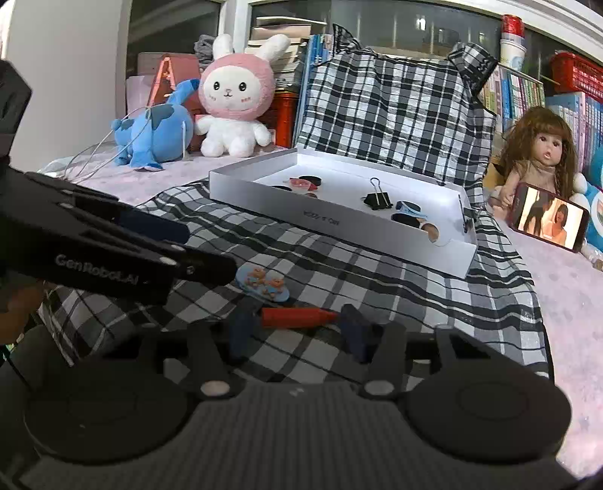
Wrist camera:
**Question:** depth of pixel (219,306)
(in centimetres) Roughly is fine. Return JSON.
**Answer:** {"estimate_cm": 18}

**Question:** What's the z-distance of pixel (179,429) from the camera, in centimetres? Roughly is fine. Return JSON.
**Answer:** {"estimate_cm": 4}

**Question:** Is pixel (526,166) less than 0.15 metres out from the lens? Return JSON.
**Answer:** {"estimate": false}

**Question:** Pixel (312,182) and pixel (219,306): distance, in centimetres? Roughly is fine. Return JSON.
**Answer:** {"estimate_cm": 28}

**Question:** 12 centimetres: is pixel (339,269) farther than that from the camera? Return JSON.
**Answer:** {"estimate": true}

